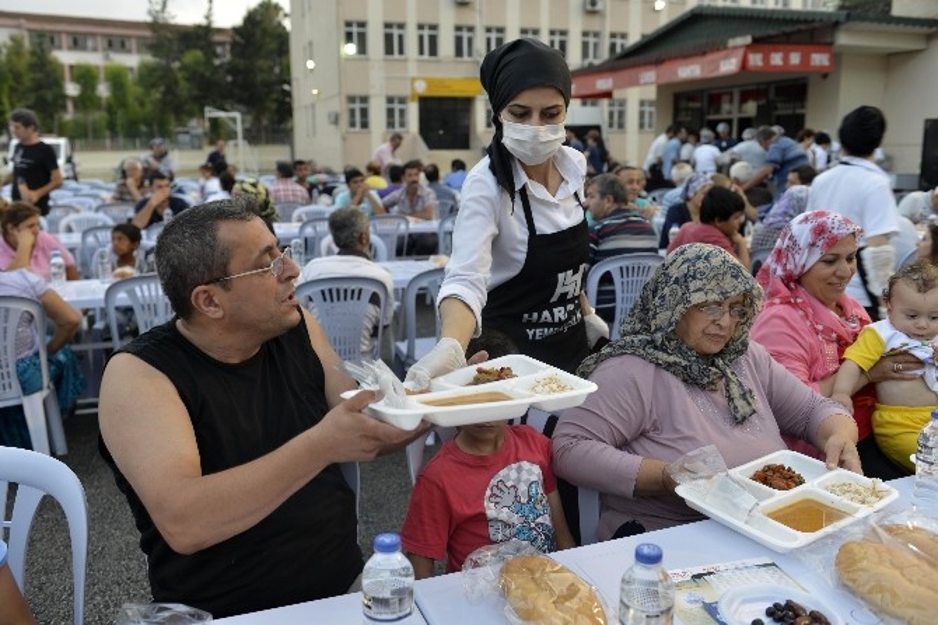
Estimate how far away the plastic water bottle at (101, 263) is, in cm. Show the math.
Edge pixels: (103, 247), (103, 279)
Real span ≈ 24.3 cm
Apparent span = 279 − 247 = 32 px
Focal length ≈ 720 px
Distance = focal length × real span / apparent span = 720 × 24.3 / 32 = 546.8 cm
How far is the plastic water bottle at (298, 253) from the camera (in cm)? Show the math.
Edge pixels: (298, 237), (299, 268)
Real span ≈ 25.0 cm
Apparent span = √((299 − 298)² + (268 − 237)²) = 31 px
Distance = focal length × real span / apparent span = 720 × 25.0 / 31 = 580.6 cm
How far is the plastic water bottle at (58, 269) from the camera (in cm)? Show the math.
Edge pixels: (56, 249), (58, 283)
Real span ≈ 23.8 cm
Apparent span = √((58 − 56)² + (283 − 249)²) = 34 px
Distance = focal length × real span / apparent span = 720 × 23.8 / 34 = 504.0 cm
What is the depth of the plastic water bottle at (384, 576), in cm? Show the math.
Edge pixels: (389, 532), (388, 622)
Real span ≈ 15.7 cm
Apparent span = √((389 − 388)² + (622 − 532)²) = 90 px
Distance = focal length × real span / apparent span = 720 × 15.7 / 90 = 125.6 cm
